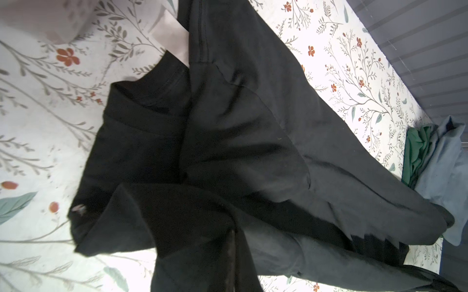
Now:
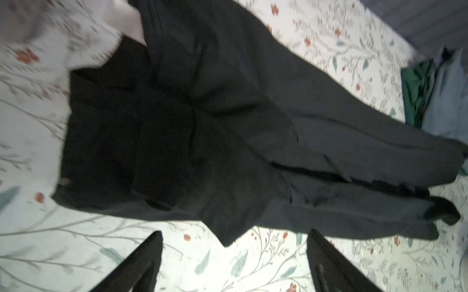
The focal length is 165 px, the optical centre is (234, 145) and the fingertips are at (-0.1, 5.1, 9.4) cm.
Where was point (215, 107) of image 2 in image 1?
[241, 143]
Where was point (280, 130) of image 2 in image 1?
[296, 176]
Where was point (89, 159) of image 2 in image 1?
[114, 177]
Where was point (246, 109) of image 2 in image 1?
[270, 151]
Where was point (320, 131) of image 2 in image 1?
[330, 181]
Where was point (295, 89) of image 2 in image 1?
[316, 136]
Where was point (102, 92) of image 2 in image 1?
[137, 110]
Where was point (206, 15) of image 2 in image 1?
[252, 49]
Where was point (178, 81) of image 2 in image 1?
[213, 112]
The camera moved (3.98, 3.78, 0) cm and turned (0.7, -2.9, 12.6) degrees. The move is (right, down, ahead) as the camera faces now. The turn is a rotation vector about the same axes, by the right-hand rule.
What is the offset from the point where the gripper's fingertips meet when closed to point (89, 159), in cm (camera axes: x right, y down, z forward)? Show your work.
In image 1: (114, 177)
Lens distortion: small
Corrected for the turn = (114, 177) rotated by (-0.7, 2.9, -12.6) degrees = (136, 202)
Parallax in x = 136 − 89 = 47 px
Pixels from centre = 136 − 234 = -98 px
Depth = (focal length × move right − pixels from centre × move ahead) ÷ parallax = (165 × 3.98 − (-98) × 0) ÷ 47 = (656.7 − 0) ÷ 47 = 656.7 ÷ 47 = 14.0 cm
Right of the camera = (x − centre x) × depth ÷ focal length = (89 − 234) × 14.0 ÷ 165 = -12.3 cm
Down from the camera = (y − centre y) × depth ÷ focal length = (159 − 145) × 14.0 ÷ 165 = 1.2 cm
From the fingertips = (right, down, depth) − fingertips = (-12.3, 1.2, 14.0) − (-0.1, 5.1, 9.4) = (-12.2, -3.9, 4.6) cm
If I closed now, would that point be between the fingertips? no
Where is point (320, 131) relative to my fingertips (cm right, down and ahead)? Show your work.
In image 1: (330, 181)
Lens distortion: small, but non-square pixels can throw off triangulation
Estimated depth ≈ 24.3 cm
Right of the camera = (x − centre x) × depth ÷ focal length = (320 − 234) × 24.3 ÷ 165 = 12.7 cm
Down from the camera = (y − centre y) × depth ÷ focal length = (131 − 145) × 24.3 ÷ 165 = -2.1 cm
From the fingertips = (right, down, depth) − fingertips = (12.7, -2.1, 24.3) − (-0.1, 5.1, 9.4) = (12.8, -7.2, 14.9) cm
If I closed now, would that point be between the fingertips? no
